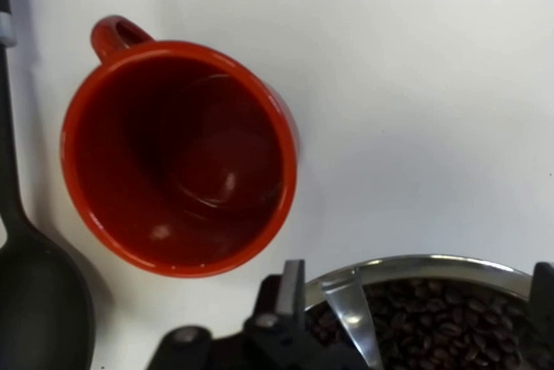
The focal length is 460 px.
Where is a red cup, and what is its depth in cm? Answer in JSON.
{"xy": [178, 159], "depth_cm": 25.6}
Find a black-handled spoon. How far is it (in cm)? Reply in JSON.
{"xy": [30, 334], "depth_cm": 26.4}
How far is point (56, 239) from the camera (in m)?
0.28
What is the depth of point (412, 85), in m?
0.24
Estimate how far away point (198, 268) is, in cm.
18.8
